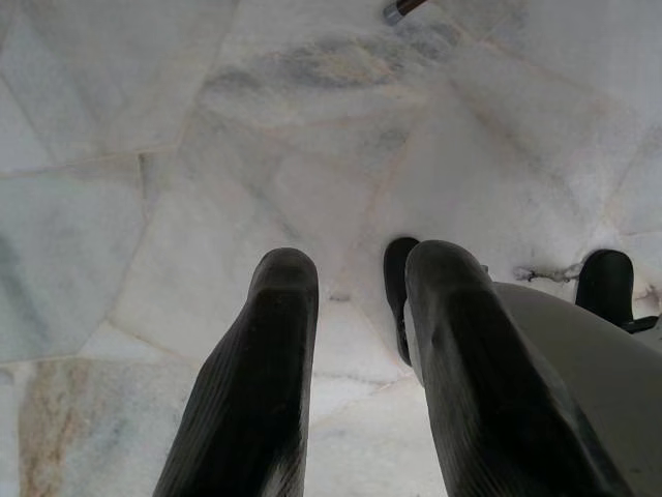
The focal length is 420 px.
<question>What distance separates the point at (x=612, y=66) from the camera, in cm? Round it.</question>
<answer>61</answer>
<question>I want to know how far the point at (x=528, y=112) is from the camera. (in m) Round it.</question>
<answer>0.62</answer>
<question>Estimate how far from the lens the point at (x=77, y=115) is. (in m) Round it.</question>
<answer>0.67</answer>
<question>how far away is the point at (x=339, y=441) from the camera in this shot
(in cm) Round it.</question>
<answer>64</answer>
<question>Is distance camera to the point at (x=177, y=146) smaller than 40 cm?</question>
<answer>No.</answer>
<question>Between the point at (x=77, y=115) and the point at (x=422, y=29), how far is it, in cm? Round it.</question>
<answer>56</answer>
